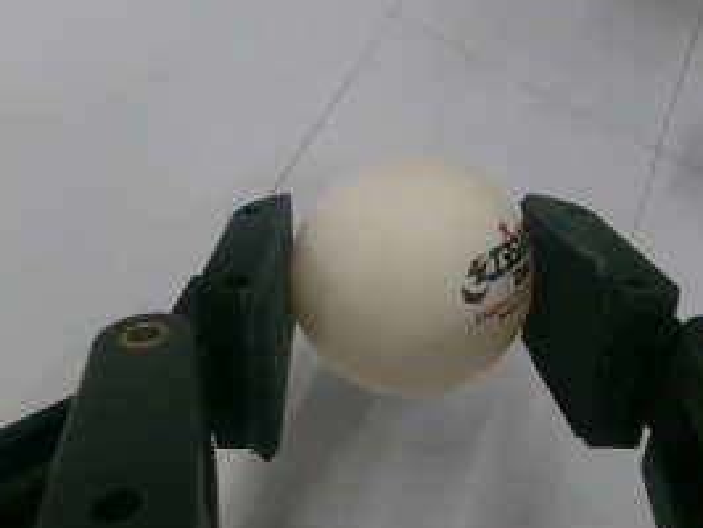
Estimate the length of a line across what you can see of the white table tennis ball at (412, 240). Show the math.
Physical span ≈ 3.4 cm
Edges: (412, 157), (412, 394)
Span in the image = 394 − 157 = 237 px
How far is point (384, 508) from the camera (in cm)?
12.2
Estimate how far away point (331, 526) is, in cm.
11.9
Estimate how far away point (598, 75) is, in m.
0.186
